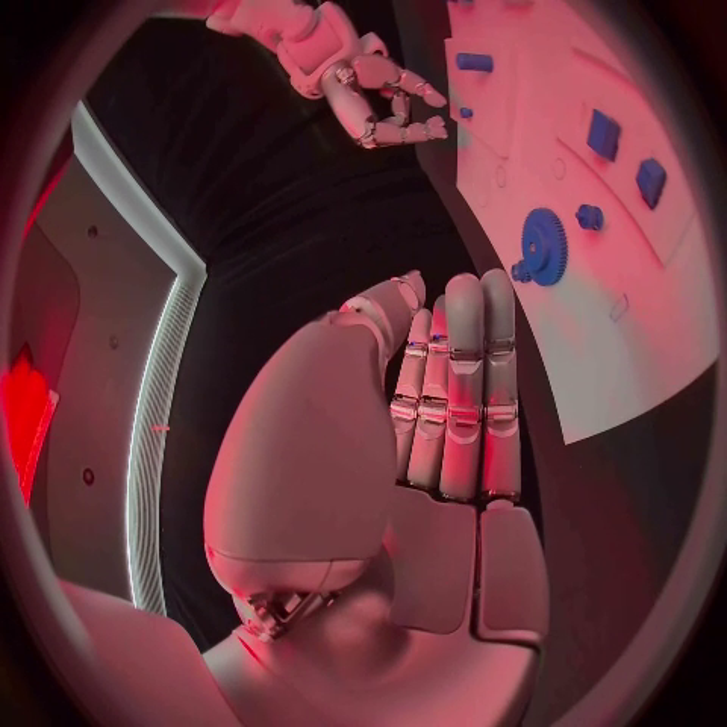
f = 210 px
1. The surface at (x=214, y=408) is how far from the camera?
805 mm
2. The surface at (x=244, y=264) is how far from the camera?
1207 mm
3. The surface at (x=194, y=247) is how far from the camera?
1452 mm
4. The surface at (x=509, y=237) is how far from the camera?
200 mm
5. The surface at (x=194, y=486) is how far from the camera?
670 mm
